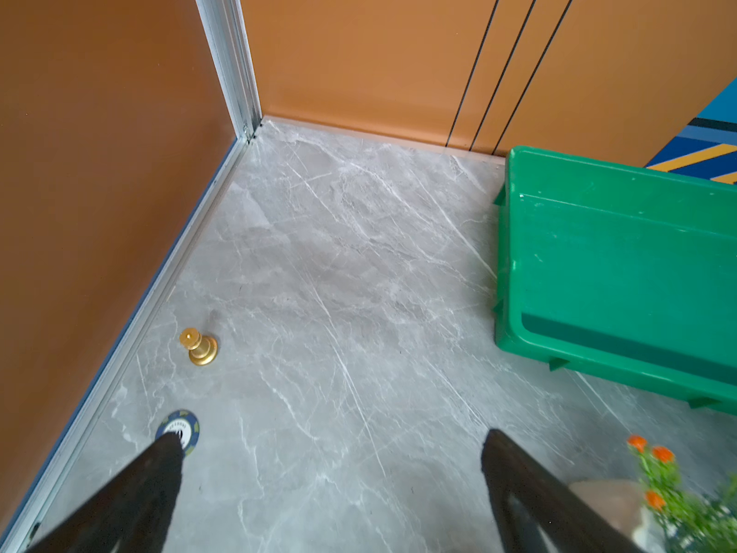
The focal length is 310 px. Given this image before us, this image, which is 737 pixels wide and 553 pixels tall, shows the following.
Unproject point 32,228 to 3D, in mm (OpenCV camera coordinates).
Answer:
(-275, -37, 224)

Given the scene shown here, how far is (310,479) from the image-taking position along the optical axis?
0.271m

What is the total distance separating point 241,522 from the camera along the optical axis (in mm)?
251

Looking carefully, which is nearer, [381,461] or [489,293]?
[381,461]

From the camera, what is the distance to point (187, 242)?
379 mm

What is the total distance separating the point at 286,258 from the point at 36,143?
0.778 ft

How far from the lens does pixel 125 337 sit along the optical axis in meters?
0.329

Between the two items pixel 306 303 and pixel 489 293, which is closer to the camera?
pixel 306 303

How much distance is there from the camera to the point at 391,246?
0.394m

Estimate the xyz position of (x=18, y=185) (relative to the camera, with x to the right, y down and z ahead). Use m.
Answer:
(-0.269, -0.066, 0.208)

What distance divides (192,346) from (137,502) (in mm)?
234

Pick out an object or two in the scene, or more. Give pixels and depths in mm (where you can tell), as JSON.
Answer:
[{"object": "blue round chip", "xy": [184, 427]}, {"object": "storage box", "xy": [643, 269], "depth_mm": 409}]

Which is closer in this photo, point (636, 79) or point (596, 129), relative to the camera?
point (636, 79)

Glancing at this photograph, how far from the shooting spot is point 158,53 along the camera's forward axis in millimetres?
316

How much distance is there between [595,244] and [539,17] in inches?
10.13

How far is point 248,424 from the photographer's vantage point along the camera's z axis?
284 mm

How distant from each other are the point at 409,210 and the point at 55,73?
0.373 m

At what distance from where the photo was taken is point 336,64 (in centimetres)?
44.2
